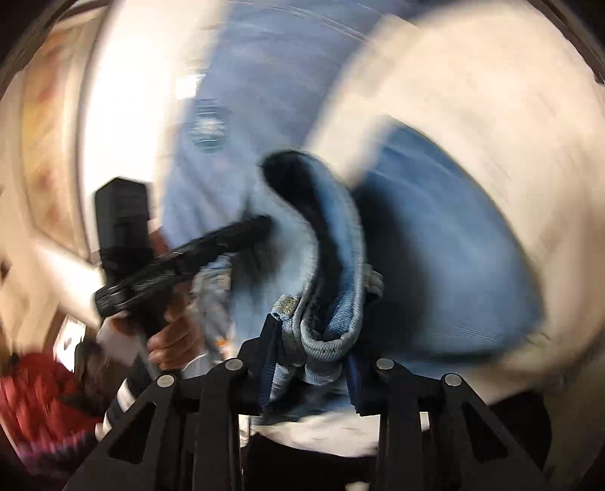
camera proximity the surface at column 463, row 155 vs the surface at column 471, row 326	the surface at column 471, row 326
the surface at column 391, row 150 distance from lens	15.9 cm
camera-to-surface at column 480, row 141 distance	10.1 cm
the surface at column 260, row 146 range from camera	53.2 cm
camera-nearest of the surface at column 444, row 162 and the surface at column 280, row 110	the surface at column 444, row 162
